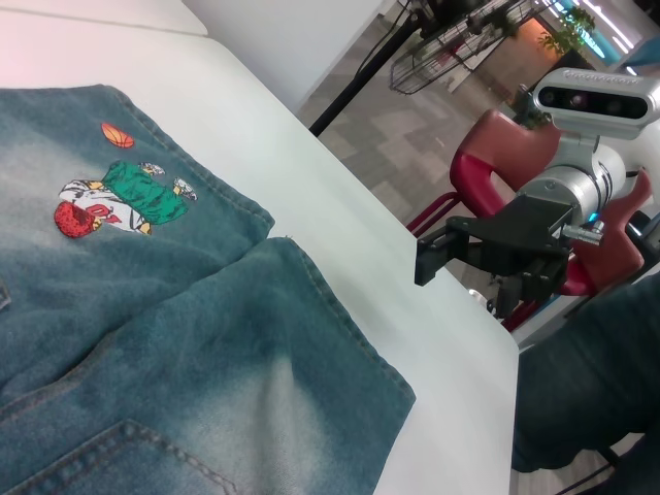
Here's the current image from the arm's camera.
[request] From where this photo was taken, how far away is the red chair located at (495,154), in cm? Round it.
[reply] ~123 cm
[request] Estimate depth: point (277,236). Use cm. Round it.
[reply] ~56 cm
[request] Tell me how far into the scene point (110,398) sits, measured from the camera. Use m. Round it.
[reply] ~0.27 m
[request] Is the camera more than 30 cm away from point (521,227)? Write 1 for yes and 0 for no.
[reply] 1
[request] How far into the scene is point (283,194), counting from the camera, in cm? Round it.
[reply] ~63 cm
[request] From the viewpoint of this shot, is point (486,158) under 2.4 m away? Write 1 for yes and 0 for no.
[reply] 1
